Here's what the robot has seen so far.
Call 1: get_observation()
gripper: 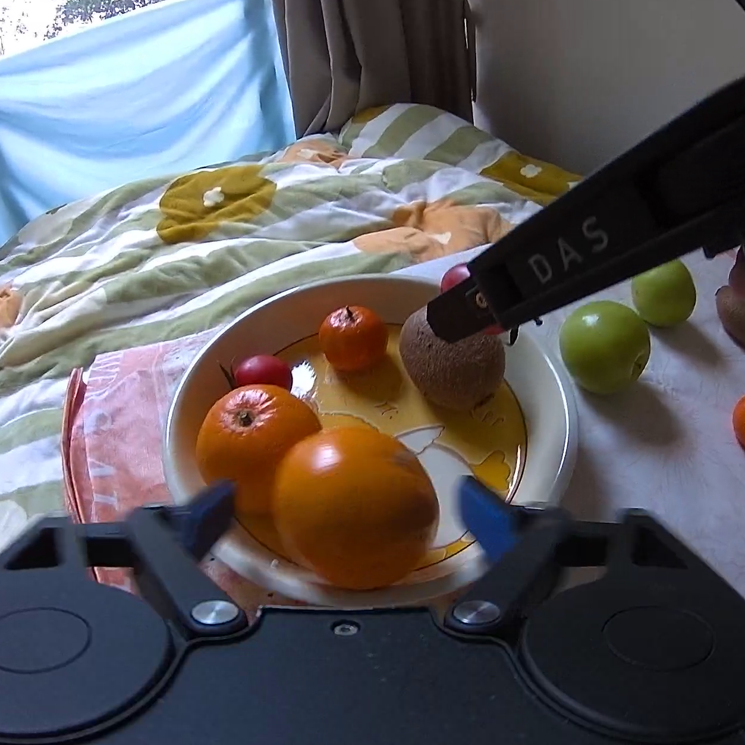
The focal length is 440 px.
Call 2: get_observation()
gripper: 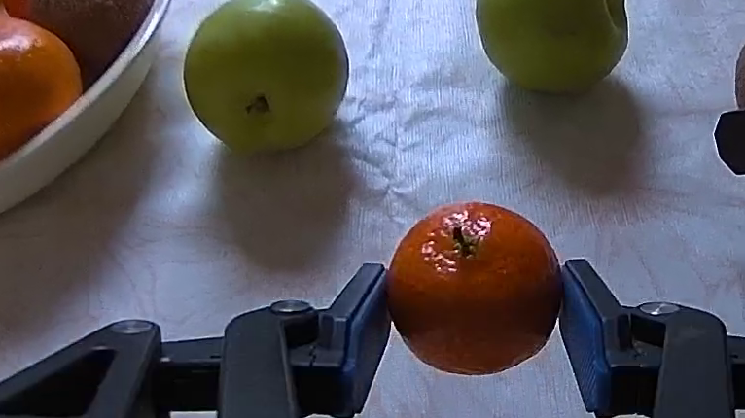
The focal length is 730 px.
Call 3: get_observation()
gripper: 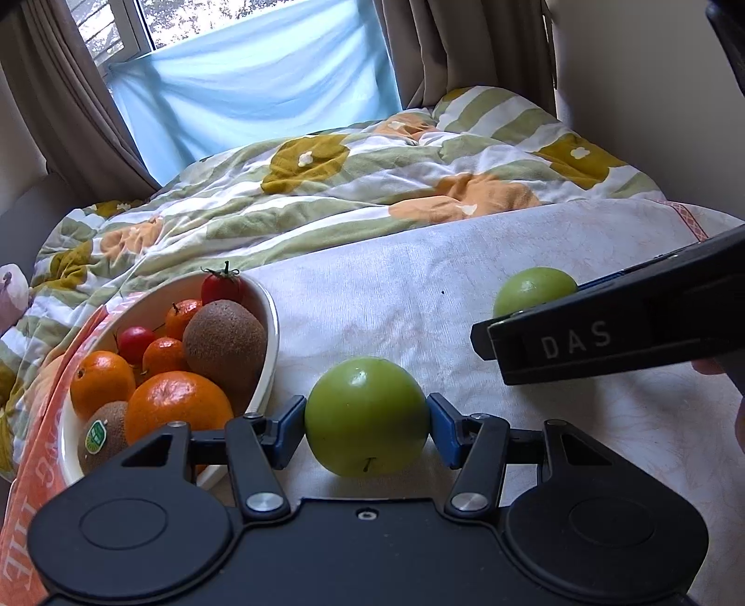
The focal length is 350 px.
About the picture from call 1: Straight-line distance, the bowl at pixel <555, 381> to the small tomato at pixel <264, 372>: 15 cm.
